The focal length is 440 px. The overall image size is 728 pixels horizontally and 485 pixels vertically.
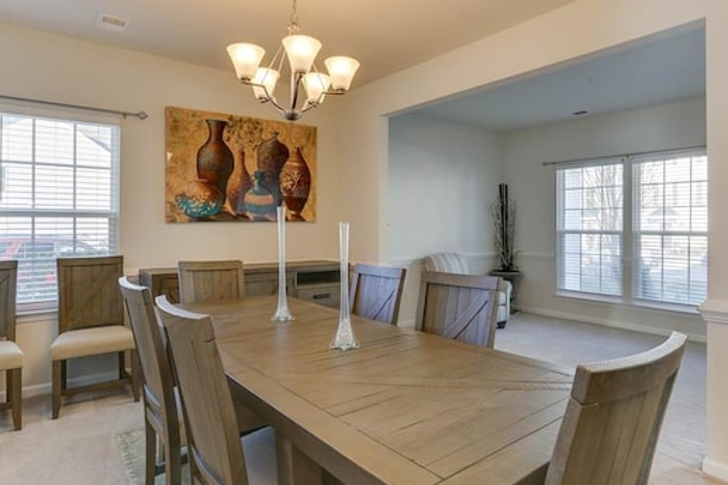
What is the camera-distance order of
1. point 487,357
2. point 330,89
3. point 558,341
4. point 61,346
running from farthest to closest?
point 558,341 → point 61,346 → point 330,89 → point 487,357

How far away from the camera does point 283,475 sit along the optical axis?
4.04 ft

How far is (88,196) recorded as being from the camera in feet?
11.4

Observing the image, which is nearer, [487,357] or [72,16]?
[487,357]

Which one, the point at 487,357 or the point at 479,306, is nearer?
the point at 487,357

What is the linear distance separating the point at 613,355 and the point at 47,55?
5.50 m

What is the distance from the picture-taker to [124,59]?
3.58 metres

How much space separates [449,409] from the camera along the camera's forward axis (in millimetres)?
1241

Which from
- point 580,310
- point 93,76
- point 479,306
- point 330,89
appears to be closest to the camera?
point 479,306

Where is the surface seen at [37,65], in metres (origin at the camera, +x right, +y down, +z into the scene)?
(-2.44, -1.32, 3.25)

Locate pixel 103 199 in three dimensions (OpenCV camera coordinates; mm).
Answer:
(-2113, -352, 3558)

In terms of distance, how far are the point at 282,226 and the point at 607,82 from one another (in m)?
3.66

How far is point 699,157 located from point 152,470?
576 centimetres

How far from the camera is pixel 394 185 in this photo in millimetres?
5392

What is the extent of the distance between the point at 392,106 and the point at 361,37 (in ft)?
3.10

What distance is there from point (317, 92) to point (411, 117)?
10.8ft

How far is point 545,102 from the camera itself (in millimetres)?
4935

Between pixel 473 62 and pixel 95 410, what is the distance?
3725mm

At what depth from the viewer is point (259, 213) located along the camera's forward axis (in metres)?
4.28

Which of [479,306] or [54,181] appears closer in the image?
[479,306]

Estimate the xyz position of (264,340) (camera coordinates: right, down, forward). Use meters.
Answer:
(-0.45, 0.44, 1.98)

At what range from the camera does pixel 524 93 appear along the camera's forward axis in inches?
182

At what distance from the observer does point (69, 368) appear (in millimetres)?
3421
